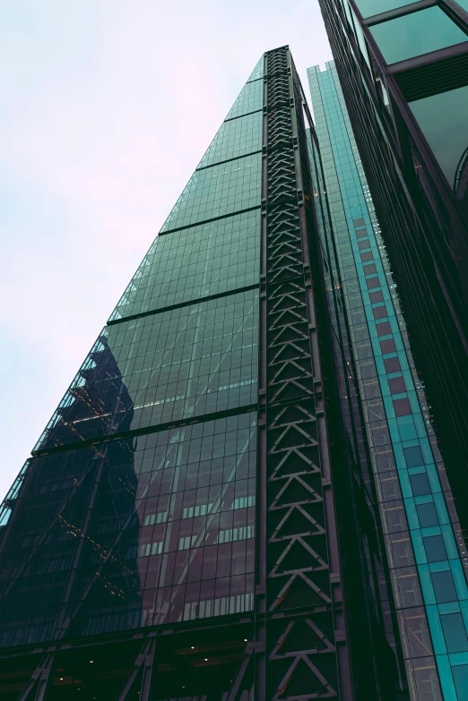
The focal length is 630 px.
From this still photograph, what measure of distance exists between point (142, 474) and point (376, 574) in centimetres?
1958

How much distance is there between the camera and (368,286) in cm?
7138

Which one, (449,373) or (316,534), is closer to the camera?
(449,373)

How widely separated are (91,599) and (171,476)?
10.6 meters

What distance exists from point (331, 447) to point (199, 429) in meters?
11.5

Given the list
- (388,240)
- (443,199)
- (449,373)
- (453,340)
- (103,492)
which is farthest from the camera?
(388,240)

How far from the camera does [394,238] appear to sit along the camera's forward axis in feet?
166

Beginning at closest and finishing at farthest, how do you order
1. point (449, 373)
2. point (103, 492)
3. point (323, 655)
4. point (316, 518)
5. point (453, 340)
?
point (453, 340) → point (449, 373) → point (323, 655) → point (316, 518) → point (103, 492)

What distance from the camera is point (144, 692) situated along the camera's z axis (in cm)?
3794

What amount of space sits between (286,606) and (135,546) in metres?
12.4

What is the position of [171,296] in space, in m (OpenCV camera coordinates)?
(-7.03, -6.07, 70.69)

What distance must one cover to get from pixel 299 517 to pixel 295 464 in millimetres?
4743

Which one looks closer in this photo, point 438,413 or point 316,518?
point 316,518

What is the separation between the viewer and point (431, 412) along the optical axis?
55.7 meters

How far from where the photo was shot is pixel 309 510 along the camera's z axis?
4319 centimetres

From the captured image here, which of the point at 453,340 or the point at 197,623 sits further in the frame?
the point at 197,623

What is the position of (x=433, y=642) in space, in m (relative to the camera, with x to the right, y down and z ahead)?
(13.10, 19.20, 41.19)

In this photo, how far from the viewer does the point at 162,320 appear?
67938 mm

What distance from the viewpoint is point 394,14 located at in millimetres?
21797

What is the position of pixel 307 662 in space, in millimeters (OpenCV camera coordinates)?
(4181, 17635, 35438)

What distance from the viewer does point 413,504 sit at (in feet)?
162

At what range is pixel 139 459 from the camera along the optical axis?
5275cm

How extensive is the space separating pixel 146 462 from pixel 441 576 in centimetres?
2418
